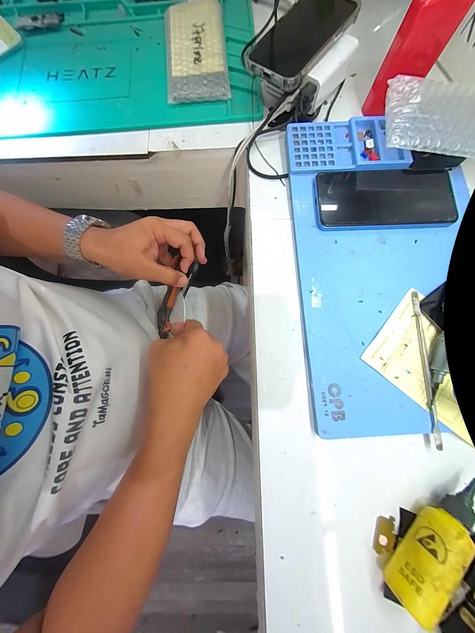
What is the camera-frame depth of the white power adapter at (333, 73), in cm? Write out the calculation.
Opposite edges: (359, 44), (306, 105)
Physical size parallel to the image plane ≈ 10.9 cm
Size in the image = sqrt((359 - 306)^2 + (105 - 44)^2) = 81 px
Focal length ≈ 210 px
Depth = focal length * physical size / size in the image = 210 * 10.9 / 81 = 28.3 cm
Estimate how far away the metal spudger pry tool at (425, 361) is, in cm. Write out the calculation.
Opposite edges: (413, 291), (438, 450)
Physical size parallel to the image plane ≈ 17.3 cm
Size in the image = sqrt((438 - 413)^2 + (450 - 291)^2) = 161 px
Depth = focal length * physical size / size in the image = 210 * 17.3 / 161 = 22.6 cm
